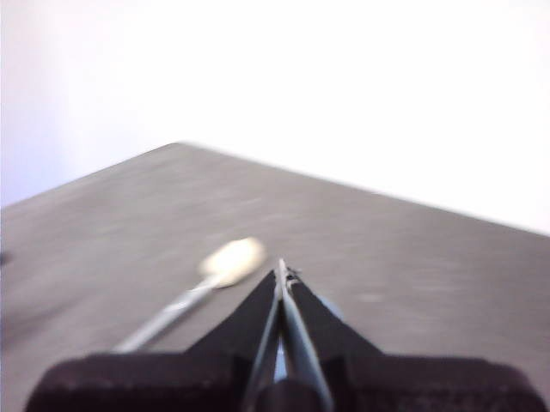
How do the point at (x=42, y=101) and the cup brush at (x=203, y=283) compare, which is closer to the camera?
the cup brush at (x=203, y=283)

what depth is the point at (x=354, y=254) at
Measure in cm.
roughly 66.9 cm

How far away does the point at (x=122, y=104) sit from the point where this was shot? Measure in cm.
roughly 113.4 cm

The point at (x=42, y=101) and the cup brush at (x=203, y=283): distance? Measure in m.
roughly 1.011 m

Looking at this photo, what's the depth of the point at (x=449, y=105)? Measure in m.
roughly 0.707 m

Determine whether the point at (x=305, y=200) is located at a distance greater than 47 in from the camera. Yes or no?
no

